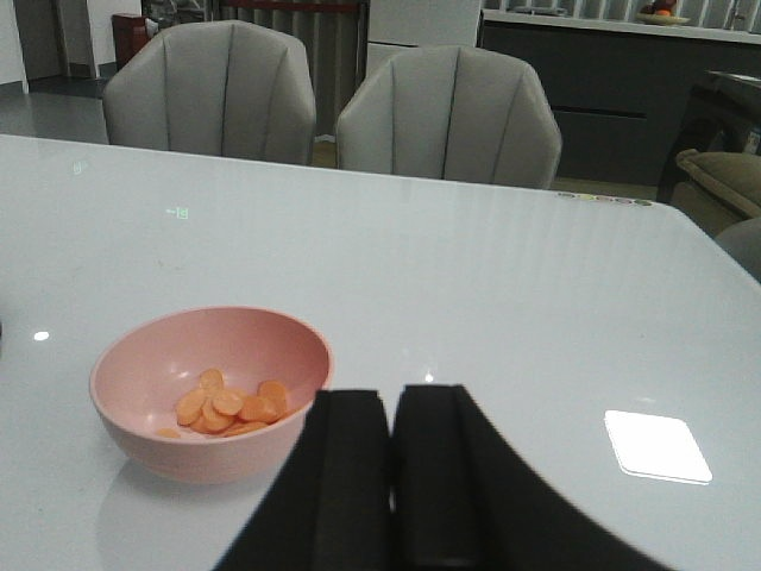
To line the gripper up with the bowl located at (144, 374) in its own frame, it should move 14.7cm to the left and 11.5cm down.
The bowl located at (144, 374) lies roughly 28.6cm from the fingertips.
